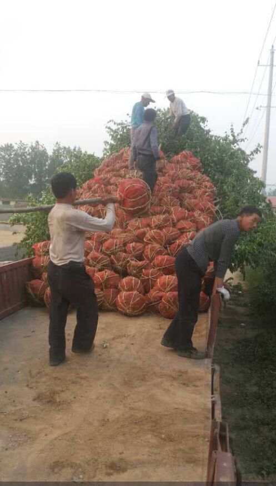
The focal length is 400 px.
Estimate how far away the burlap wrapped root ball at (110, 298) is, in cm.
490.2
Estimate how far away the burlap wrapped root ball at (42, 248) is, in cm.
549.6
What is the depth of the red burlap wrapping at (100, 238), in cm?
561.3
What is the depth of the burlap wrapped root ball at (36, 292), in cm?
500.0
